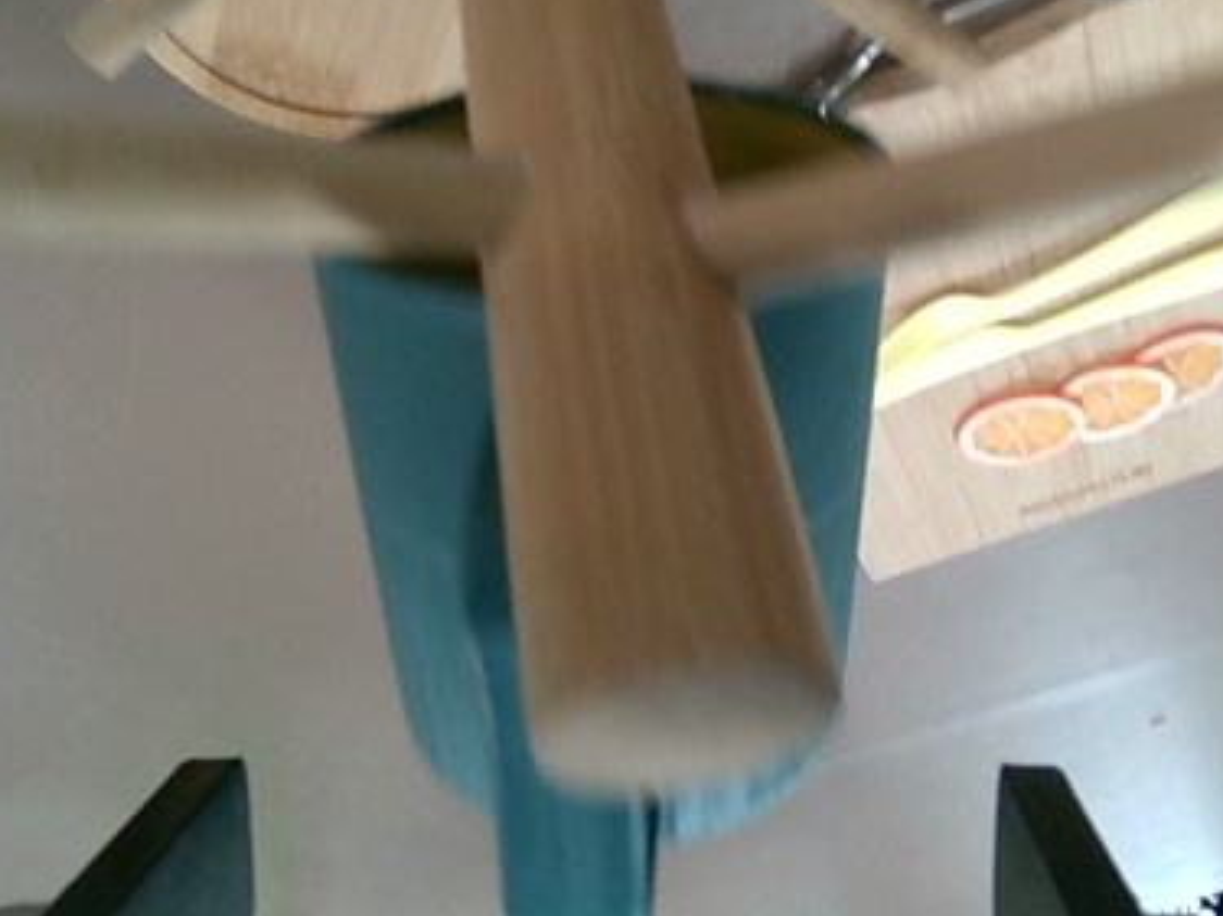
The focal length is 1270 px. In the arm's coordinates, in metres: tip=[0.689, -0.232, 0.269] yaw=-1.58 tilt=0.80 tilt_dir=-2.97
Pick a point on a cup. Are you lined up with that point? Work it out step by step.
Cup: pixel (435, 546)
Going straight down, the gripper lands at: (622, 837)
Offset right in the picture ≈ -0.015 m
Offset up in the picture ≈ 0.038 m
Picture right, in the arm's axes = (cos(yaw), sin(yaw)) = (cos(-1.58), sin(-1.58)) = (-0.009, -1.000)
Picture up, in the arm's axes = (-sin(yaw), cos(yaw)) = (1.000, -0.009)
Move = offset right × picture right + offset up × picture up = -0.015 × (-0.009, -1.000) + 0.038 × (1.000, -0.009) = (0.038, 0.015) m
Target = tip + move = (0.689, -0.232) + (0.038, 0.015) = (0.727, -0.217) m
Distance to move = √(0.038² + 0.015²) = 0.041 m
Lined up (within 0.02 m)? 0.041 ≥ 0.02, so no
